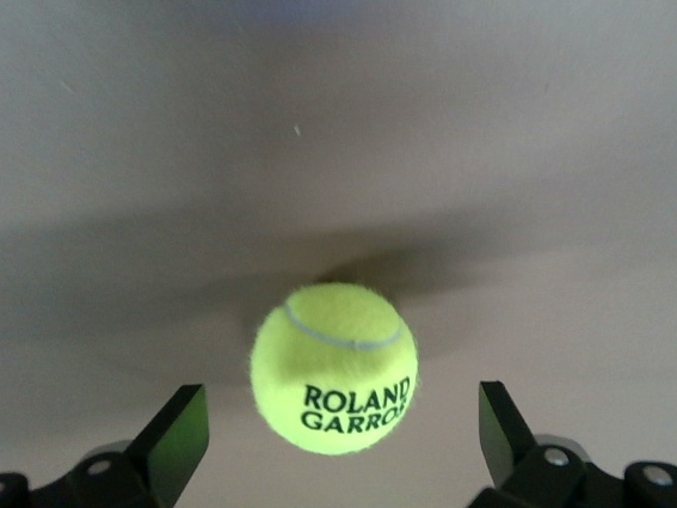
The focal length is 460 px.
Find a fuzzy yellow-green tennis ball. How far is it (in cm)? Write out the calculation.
Location: (332, 367)
Endpoints: (334, 283), (334, 454)
Size in the image = 454 − 283 = 171 px
True size ≈ 6.5 cm
Depth = focal length × true size / size in the image = 460 × 6.5 / 171 = 17.5 cm
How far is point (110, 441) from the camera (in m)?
0.257
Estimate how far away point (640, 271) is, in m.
0.218
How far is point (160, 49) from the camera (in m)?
0.159
